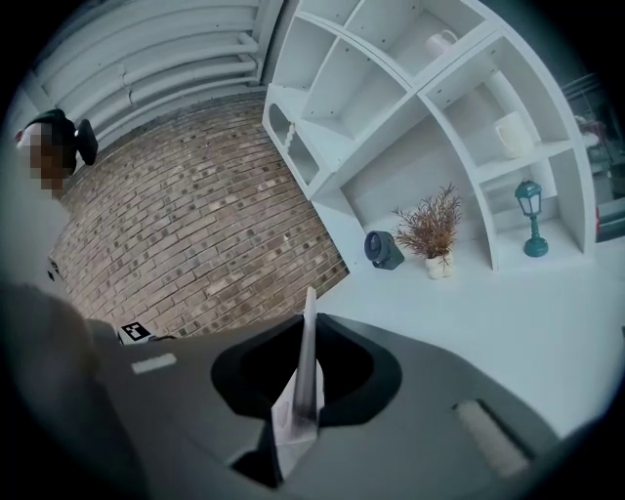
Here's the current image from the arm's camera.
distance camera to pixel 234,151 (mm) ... 846
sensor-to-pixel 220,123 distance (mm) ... 820
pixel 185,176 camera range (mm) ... 703
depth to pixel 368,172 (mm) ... 744
